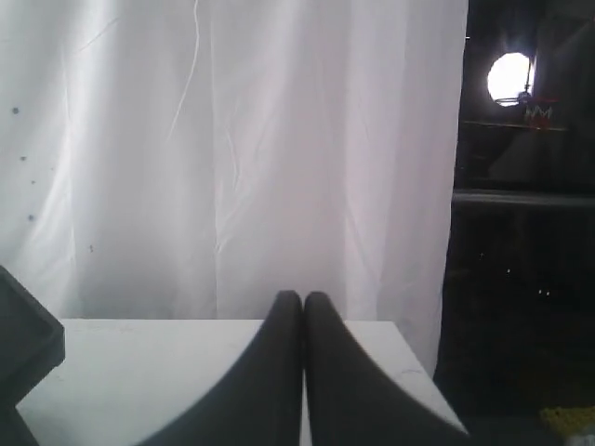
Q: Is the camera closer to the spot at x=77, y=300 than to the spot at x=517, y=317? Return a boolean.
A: true
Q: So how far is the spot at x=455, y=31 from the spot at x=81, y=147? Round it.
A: about 23 inches
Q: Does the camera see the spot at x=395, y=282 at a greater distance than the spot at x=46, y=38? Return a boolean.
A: true
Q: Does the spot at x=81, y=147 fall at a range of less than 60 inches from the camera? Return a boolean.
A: true
